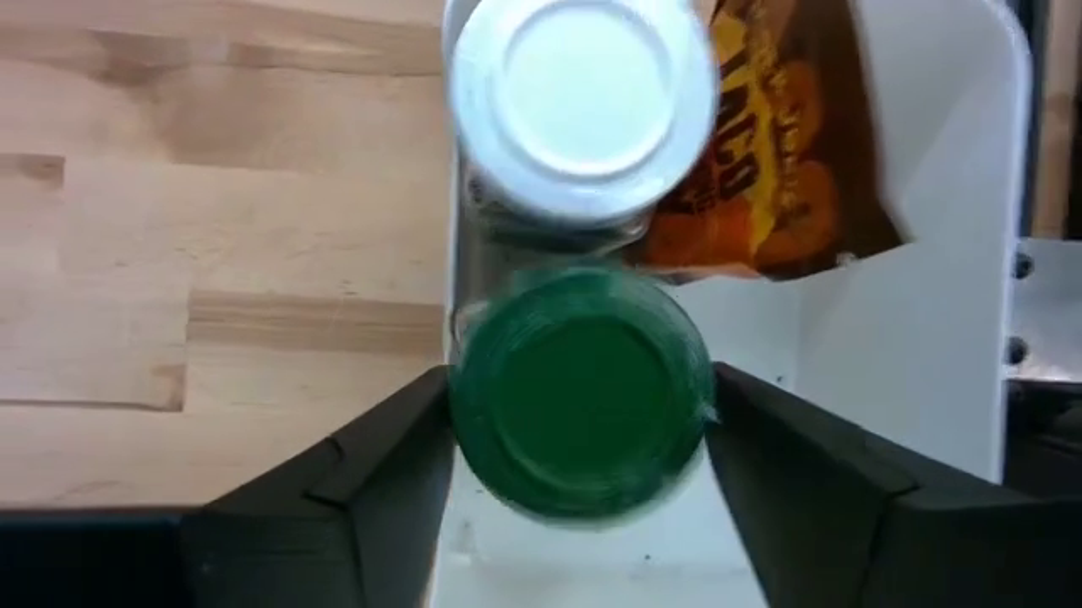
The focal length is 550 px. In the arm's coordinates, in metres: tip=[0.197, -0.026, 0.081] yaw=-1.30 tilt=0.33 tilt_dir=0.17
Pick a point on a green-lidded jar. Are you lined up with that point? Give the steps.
Green-lidded jar: pixel (580, 392)
Where the gripper would land: (592, 395)
Offset right in the image ≈ -0.004 m
Offset up in the image ≈ 0.004 m
Image right, in the arm's axes = (cos(yaw), sin(yaw)) = (cos(-1.30), sin(-1.30)) = (0.267, -0.964)
Image up, in the arm's axes = (-sin(yaw), cos(yaw)) = (0.964, 0.267)
Move = offset right × image right + offset up × image up = -0.004 × (0.267, -0.964) + 0.004 × (0.964, 0.267) = (0.003, 0.005) m
Goal = tip + move = (0.197, -0.026) + (0.003, 0.005) = (0.200, -0.021) m
Length of the move = √(0.003² + 0.005²) = 0.006 m
Lined up (within 0.02 m)? 0.006 < 0.02, so yes
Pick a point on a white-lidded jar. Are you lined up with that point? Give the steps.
White-lidded jar: pixel (580, 93)
Where the gripper would land: (592, 395)
Offset right in the image ≈ -0.004 m
Offset up in the image ≈ 0.053 m
Image right, in the arm's axes = (cos(yaw), sin(yaw)) = (cos(-1.30), sin(-1.30)) = (0.267, -0.964)
Image up, in the arm's axes = (-sin(yaw), cos(yaw)) = (0.964, 0.267)
Move = offset right × image right + offset up × image up = -0.004 × (0.267, -0.964) + 0.053 × (0.964, 0.267) = (0.050, 0.018) m
Goal = tip + move = (0.197, -0.026) + (0.050, 0.018) = (0.247, -0.008) m
Length of the move = √(0.050² + 0.018²) = 0.053 m
Lined up (within 0.02 m)? 0.053 ≥ 0.02, so no
